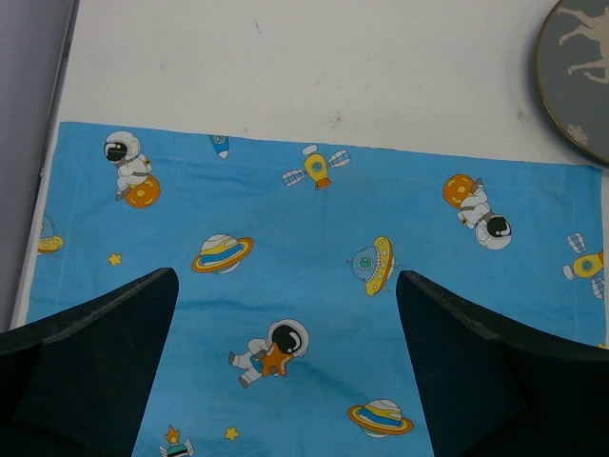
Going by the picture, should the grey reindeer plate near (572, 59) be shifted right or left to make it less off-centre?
left
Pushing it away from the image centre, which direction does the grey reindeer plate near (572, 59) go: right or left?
right
